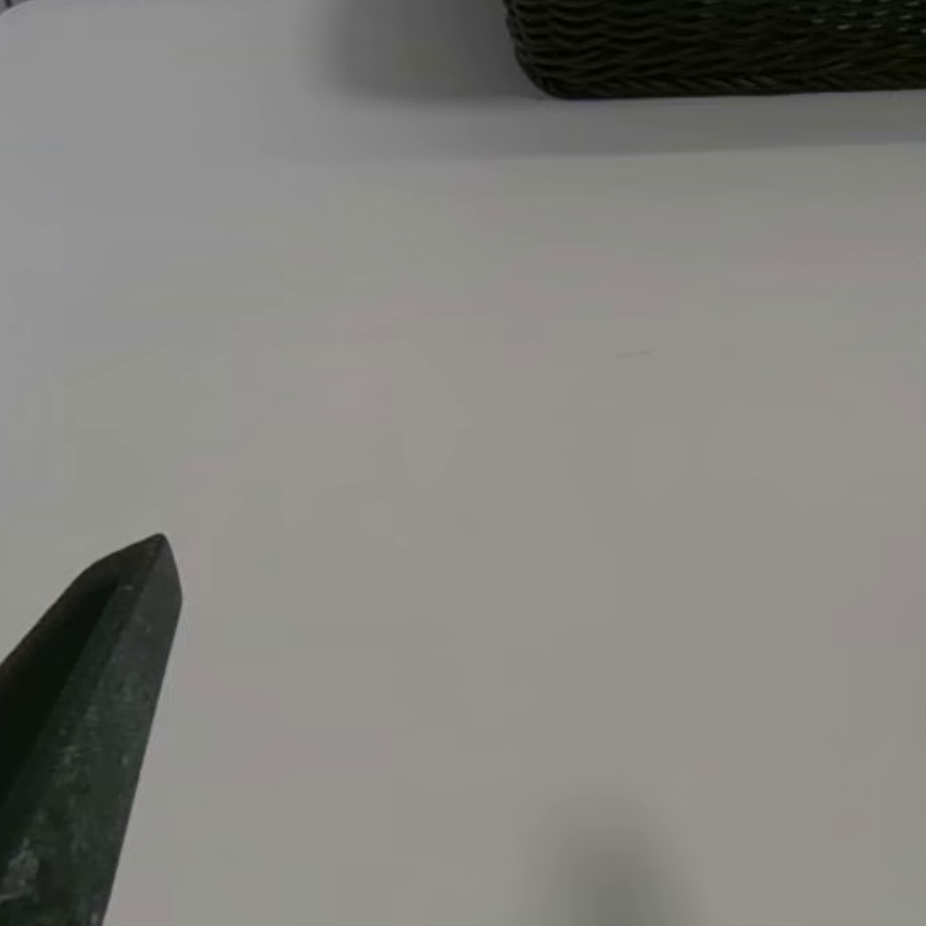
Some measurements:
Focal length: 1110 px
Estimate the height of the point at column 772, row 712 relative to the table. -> Approximately 0.0 inches
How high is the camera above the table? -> Approximately 7.0 inches
